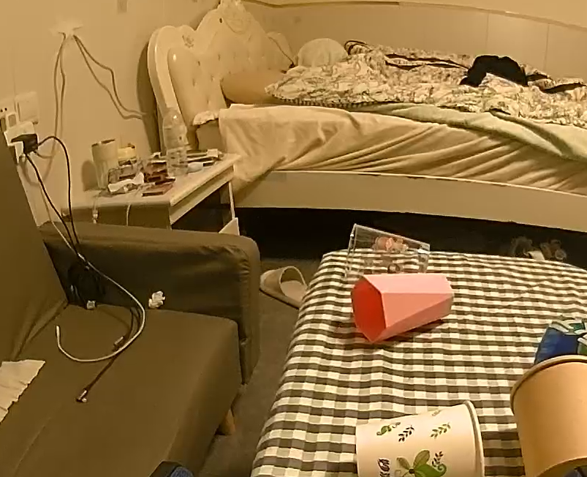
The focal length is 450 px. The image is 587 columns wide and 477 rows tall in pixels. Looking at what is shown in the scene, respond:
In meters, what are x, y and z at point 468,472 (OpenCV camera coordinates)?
(0.105, 0.141, 0.232)

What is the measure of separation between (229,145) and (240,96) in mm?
328

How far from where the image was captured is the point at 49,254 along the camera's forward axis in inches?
38.50

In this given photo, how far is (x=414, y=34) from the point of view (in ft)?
8.682

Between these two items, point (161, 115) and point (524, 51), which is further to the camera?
point (524, 51)

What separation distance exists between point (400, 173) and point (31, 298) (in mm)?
1168

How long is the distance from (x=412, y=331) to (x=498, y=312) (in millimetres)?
116

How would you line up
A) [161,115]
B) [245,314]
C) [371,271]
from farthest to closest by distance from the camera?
[161,115] → [245,314] → [371,271]

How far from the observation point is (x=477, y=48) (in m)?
2.565

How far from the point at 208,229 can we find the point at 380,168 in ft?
1.998

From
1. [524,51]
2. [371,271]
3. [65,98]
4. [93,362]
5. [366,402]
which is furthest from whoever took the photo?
[524,51]

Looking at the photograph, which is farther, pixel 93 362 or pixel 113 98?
pixel 113 98

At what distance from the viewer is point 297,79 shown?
1.737m

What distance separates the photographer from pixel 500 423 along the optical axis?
1.064 ft

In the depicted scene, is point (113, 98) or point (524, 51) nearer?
point (113, 98)

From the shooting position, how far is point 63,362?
2.558ft

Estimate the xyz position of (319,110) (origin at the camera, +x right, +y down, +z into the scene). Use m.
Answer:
(0.077, -0.459, 1.568)

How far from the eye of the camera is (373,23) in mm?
2683

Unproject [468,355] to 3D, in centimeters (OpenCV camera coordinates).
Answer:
(17.2, 11.4, 41.0)

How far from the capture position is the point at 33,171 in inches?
40.40

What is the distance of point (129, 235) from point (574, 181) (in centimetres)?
136.3

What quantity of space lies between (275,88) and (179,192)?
2.430 ft

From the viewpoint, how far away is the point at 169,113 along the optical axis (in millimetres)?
1537
